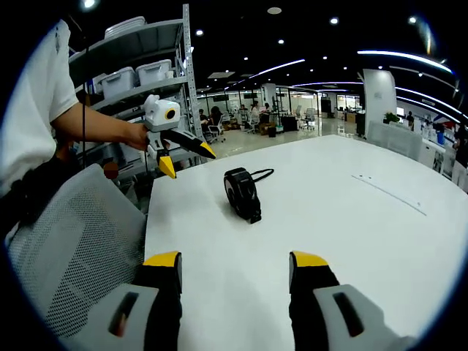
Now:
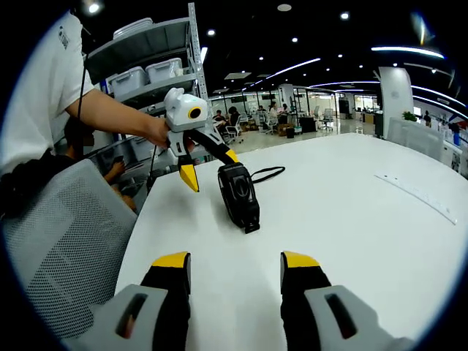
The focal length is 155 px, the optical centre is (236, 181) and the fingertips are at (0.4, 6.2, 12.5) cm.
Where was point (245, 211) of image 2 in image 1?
[250, 207]
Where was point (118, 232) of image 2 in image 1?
[130, 234]
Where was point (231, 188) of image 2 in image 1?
[239, 189]
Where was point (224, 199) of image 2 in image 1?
[230, 198]
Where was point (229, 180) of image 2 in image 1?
[237, 183]
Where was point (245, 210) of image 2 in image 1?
[250, 206]
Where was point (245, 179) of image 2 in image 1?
[249, 182]
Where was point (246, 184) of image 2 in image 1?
[250, 186]
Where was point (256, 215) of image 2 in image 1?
[257, 209]
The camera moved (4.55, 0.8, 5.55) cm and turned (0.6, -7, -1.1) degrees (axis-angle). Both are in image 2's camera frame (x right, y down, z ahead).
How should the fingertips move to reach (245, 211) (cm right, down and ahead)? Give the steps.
In image 1: (250, 207)
Lens distortion: small
With the camera's turn undone = (250, 207) rotated by (-0.6, 7, 1.1) degrees = (269, 210)
Parallax in x = 269 − 245 = 24 px
Pixels from centre = 269 − 236 = 33 px
Depth = (focal length × move right − pixels from centre × move ahead) ÷ parallax = (155 × 4.55 − 33 × 5.55) ÷ 24 = (705.25 − 183.15) ÷ 24 = 522.1 ÷ 24 = 21.8 cm
Right of the camera ≈ 1.3 cm
Down from the camera ≈ 4.4 cm
Offset = (right, down, depth) − fingertips = (1.3, 4.4, 21.8) − (0.4, 6.2, 12.5) = (0.9, -1.8, 9.3) cm
Between the fingers? no
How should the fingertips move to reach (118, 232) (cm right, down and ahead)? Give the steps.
In image 1: (130, 234)
Lens distortion: too large to triangulate
Depth by eye ≈ 23.2 cm
Right of the camera ≈ -23.8 cm
Down from the camera ≈ 10.4 cm
Offset = (right, down, depth) − fingertips = (-23.8, 10.4, 23.2) − (0.4, 6.2, 12.5) = (-24.2, 4.2, 10.7) cm
Between the fingers? no
